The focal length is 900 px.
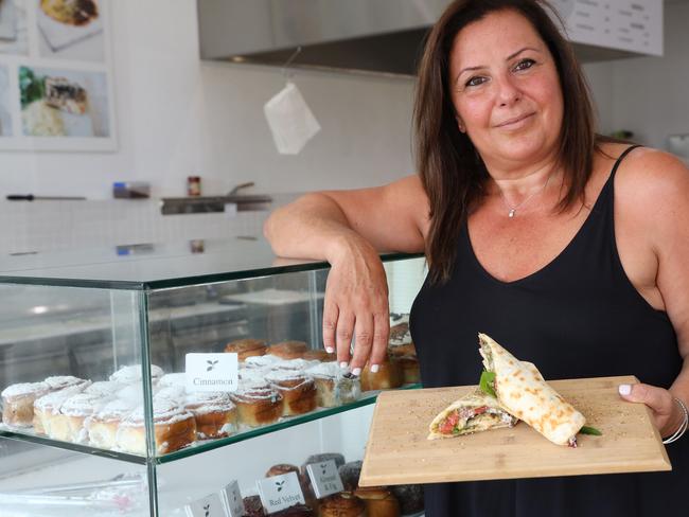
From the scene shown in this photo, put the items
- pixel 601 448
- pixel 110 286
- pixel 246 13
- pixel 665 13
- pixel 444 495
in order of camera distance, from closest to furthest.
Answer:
pixel 601 448 → pixel 110 286 → pixel 444 495 → pixel 246 13 → pixel 665 13

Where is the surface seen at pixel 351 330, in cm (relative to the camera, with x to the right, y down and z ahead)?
(1, 12, 151)

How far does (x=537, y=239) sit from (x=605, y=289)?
163mm

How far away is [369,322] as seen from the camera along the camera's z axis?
1515 millimetres

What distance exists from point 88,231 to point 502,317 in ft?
9.65

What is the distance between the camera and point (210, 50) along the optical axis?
456 cm

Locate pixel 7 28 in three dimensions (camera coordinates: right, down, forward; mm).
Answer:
(-1434, -982, 3846)

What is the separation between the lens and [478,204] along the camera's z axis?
1.80 m

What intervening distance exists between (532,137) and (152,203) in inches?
120

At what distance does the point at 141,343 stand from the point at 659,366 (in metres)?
0.88

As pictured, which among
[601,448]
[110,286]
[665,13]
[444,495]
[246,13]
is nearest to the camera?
[601,448]

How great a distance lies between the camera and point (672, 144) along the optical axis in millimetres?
7461

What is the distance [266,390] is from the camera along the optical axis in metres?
1.64

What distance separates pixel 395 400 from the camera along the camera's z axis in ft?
4.67

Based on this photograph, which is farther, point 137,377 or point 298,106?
point 298,106

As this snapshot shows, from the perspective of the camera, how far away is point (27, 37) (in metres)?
3.91

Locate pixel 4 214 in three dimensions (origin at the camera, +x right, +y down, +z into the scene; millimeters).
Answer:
(-1456, -189, 3869)

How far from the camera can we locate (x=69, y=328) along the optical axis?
1.73 meters

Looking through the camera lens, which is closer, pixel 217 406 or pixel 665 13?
pixel 217 406

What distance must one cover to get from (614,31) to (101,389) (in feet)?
12.1

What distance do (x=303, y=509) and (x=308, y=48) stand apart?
294 cm

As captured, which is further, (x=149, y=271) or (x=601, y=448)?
(x=149, y=271)

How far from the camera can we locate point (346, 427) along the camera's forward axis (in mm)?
2100
